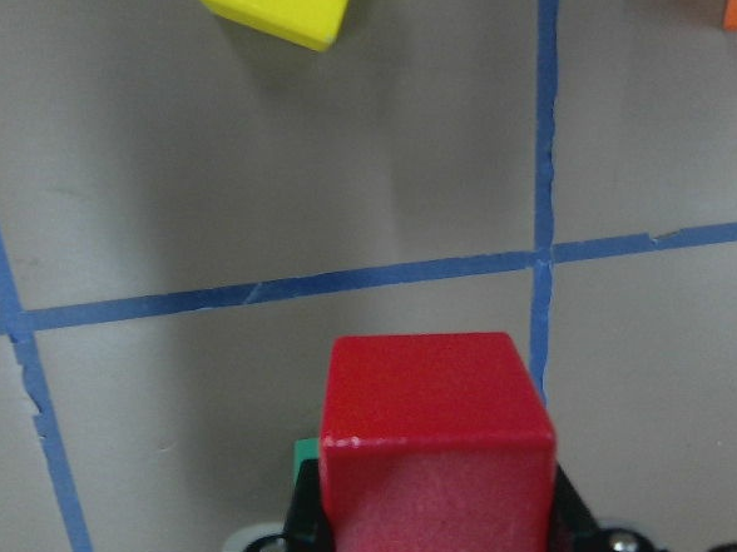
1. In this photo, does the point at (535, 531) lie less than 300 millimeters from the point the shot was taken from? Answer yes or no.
Yes.
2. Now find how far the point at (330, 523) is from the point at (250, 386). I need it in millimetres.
161
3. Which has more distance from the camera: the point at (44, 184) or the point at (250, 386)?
point at (250, 386)
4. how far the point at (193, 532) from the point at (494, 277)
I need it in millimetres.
201
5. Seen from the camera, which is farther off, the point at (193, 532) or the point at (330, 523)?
point at (193, 532)
